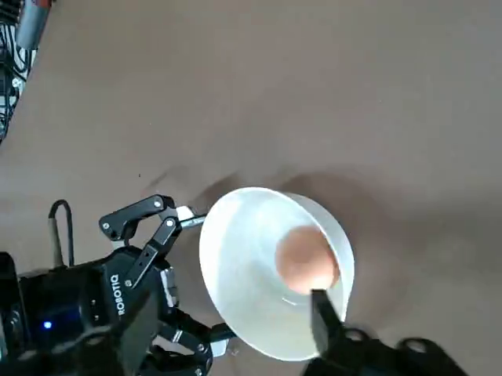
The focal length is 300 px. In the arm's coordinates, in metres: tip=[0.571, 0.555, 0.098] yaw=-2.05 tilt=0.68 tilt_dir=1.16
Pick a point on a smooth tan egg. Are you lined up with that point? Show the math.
Smooth tan egg: at (306, 262)
Spot straight below the gripper: (304, 255)
Gap right in the image: about 0.002 m
Gap up in the image: about -0.004 m
Image right, in the arm's axes = (cos(yaw), sin(yaw)) = (cos(-2.05), sin(-2.05)) = (-0.461, -0.887)
Image up, in the arm's axes = (-sin(yaw), cos(yaw)) = (0.887, -0.461)
Move = gap right * image right + gap up * image up = 0.002 * (-0.461, -0.887) + (-0.004) * (0.887, -0.461) = (-0.004, 0.000) m
New position = tip + move = (0.571, 0.555) + (-0.004, 0.000) = (0.567, 0.555) m
Distance to move = sqrt((-0.004)^2 + 0.000^2) = 0.004 m
Lined up (within 0.02 m)? 0.004 < 0.02, so yes
